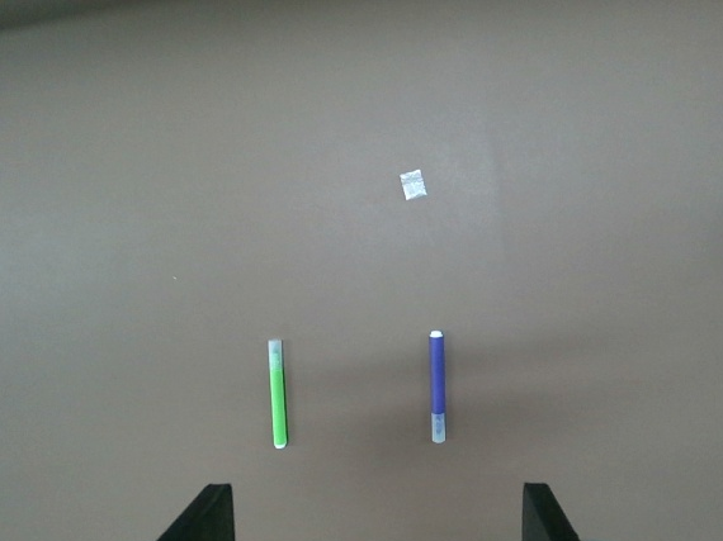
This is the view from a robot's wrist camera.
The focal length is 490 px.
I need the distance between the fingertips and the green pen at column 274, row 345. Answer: around 446mm
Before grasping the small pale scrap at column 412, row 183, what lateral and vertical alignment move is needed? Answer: right 13mm; up 170mm
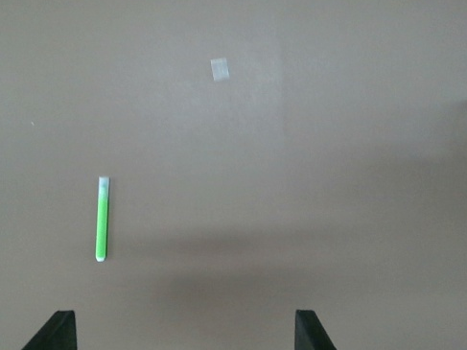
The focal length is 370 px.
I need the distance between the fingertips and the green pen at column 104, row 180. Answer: around 448mm
